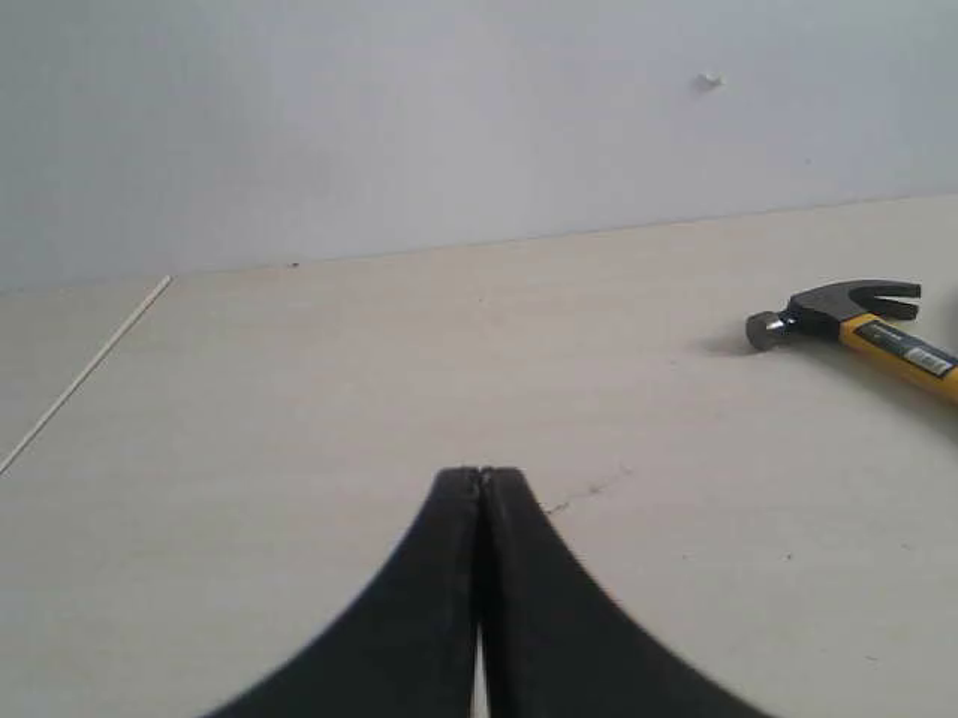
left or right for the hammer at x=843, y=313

Looks like right.

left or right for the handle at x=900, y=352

Looks like right.

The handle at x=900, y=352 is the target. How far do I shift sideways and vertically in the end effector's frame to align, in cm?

Move the gripper 23.3 cm right and 8.7 cm down.

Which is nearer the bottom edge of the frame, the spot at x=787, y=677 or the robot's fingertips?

The spot at x=787, y=677 is closer to the bottom edge than the robot's fingertips.

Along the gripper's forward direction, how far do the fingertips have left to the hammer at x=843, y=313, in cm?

That'd be 32.3 cm.

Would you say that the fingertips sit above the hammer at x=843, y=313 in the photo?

No.

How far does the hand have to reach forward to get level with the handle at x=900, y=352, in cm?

28.1 cm or so.

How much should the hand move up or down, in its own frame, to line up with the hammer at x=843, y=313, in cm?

Move 7.9 cm down.

